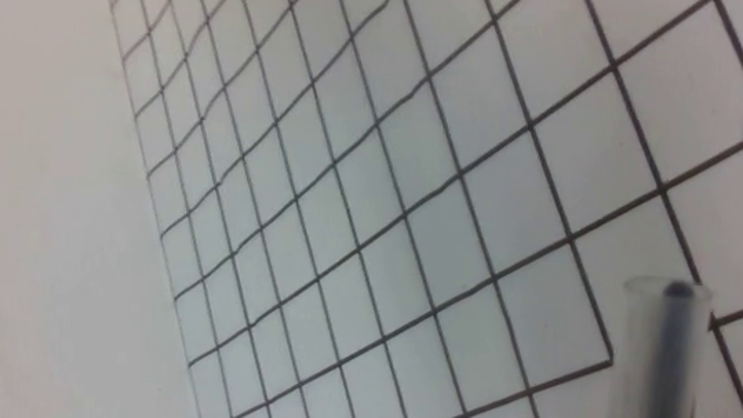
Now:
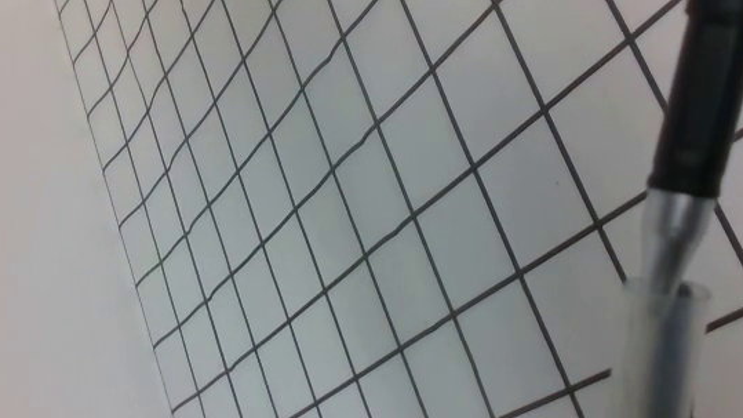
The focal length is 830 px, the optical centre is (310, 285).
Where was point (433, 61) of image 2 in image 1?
[495, 11]
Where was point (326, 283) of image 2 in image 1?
[360, 241]
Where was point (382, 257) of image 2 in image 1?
[422, 216]
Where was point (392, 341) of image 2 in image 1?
[425, 303]
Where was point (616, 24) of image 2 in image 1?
out of view
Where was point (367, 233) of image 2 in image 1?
[408, 191]
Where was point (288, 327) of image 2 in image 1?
[317, 285]
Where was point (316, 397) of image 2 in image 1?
[340, 358]
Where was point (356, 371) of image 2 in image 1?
[384, 333]
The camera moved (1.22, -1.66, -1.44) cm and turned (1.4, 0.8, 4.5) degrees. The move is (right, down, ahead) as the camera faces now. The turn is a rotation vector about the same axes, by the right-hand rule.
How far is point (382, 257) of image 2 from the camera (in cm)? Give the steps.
Match in image 1: (422, 216)
Lens distortion: small
With the camera's turn undone = (422, 216) rotated by (-1.4, -0.8, -4.5) degrees = (405, 228)
Disparity in y = 228 - 257 = -29 px
Pixels from centre = 228 - 285 = -57 px
Depth = (focal length * move down - pixels from centre * move ahead) / disparity = (830 * (-1.66) - (-57) * (-1.44)) / (-29) = (-1377.8 - 82.08) / (-29) = -1459.88 / (-29) = 50.3 cm
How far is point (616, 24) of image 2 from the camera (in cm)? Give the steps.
Match in image 1: out of view, so can't triangulate
Depth ≈ 37.2 cm
